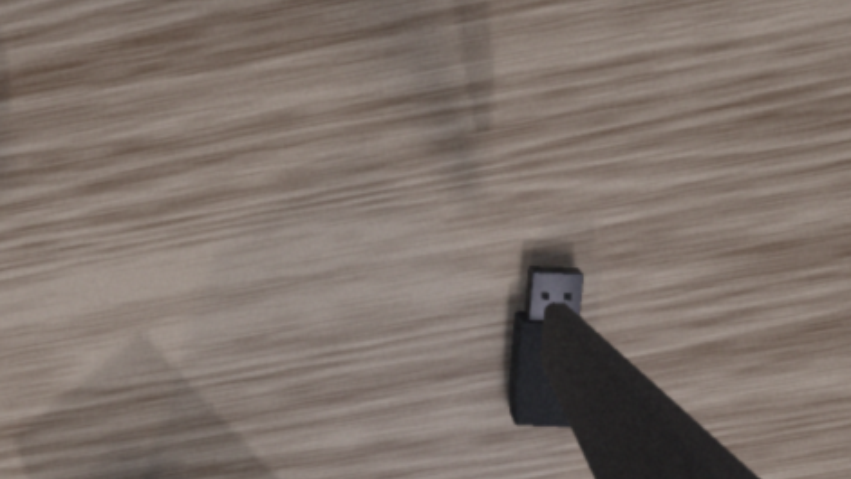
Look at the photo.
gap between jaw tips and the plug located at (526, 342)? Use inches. My estimate: 2.6 in.
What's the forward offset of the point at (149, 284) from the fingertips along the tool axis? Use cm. About 3.8 cm along the axis.
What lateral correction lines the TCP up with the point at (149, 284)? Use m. 0.032 m left, roughly.
